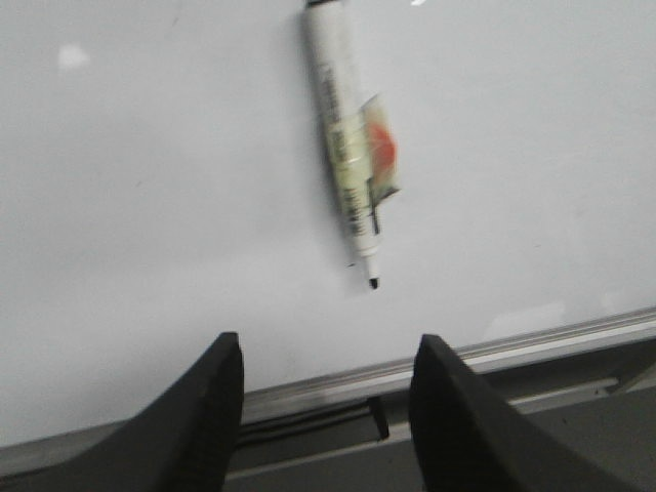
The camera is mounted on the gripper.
| foreground pick, the spot at [450, 415] vs the spot at [547, 210] | spot at [450, 415] |
| depth of the spot at [12, 179] (centimetres) | 23 |
| closer to viewer the spot at [415, 112] vs the spot at [572, 315] | spot at [415, 112] |
| range the spot at [450, 415] to the spot at [547, 210] (centimetres) | 19 |
| the spot at [114, 214] depth from viewpoint (centimetres) | 24 |
| straight-line distance the spot at [12, 179] to the spot at [415, 112] (centimetres) | 18 |
